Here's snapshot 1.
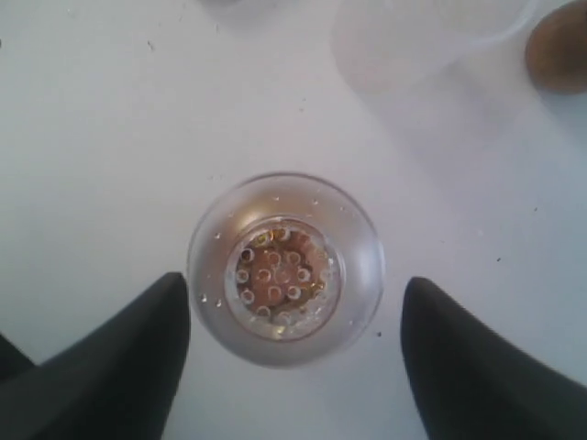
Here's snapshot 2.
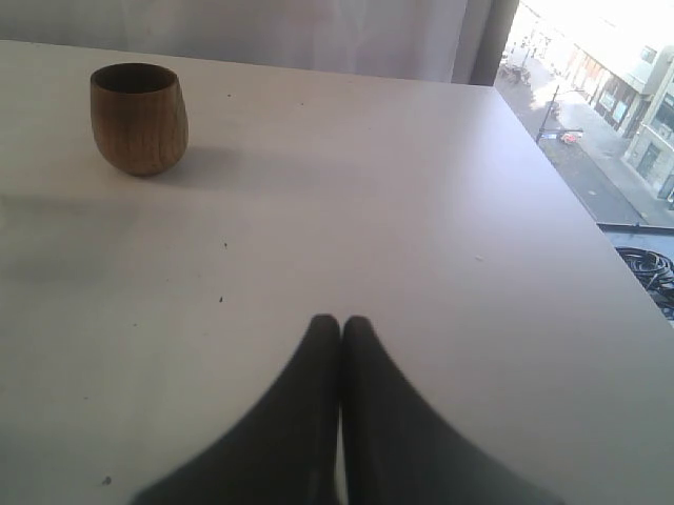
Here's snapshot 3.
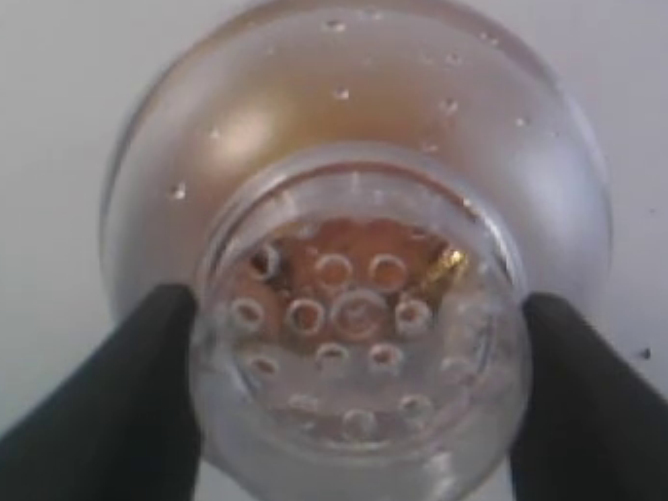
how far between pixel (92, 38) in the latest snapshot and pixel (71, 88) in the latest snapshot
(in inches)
0.7 inches
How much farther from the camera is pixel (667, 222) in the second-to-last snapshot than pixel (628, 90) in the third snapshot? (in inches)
63.0 inches
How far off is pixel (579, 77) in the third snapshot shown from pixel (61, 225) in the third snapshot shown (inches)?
7.0 inches
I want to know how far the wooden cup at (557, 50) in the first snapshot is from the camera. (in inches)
14.1 inches
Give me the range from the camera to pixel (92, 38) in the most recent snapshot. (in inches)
12.2 inches
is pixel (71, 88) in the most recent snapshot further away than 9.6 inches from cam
yes
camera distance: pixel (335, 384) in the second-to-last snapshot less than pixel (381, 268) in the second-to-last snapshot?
yes
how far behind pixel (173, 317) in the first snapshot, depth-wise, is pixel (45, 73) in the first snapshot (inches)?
9.4 inches
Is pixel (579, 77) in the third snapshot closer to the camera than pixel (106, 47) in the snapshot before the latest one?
yes
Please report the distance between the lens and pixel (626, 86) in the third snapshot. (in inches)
12.6 inches
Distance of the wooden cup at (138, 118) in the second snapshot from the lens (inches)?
16.2 inches
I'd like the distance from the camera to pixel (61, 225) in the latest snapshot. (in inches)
12.4 inches
